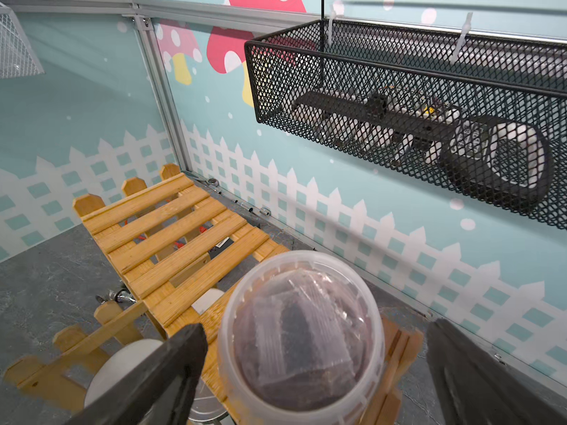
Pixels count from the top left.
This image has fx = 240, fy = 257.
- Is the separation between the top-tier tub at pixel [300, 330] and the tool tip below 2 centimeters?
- Yes
